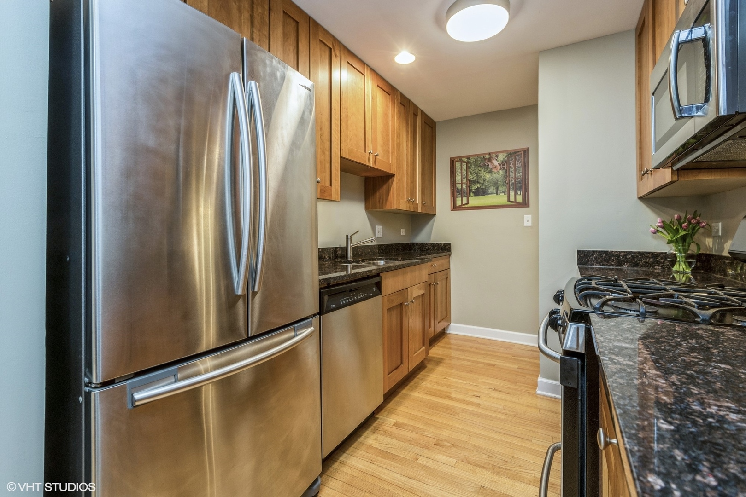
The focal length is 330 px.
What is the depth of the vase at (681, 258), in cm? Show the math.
Opposite edges: (681, 242), (681, 274)
Physical size ≈ 17.3 cm
Size in the image = 274 - 242 = 32 px
Depth = focal length · physical size / size in the image = 330 · 17.3 / 32 = 178.4 cm
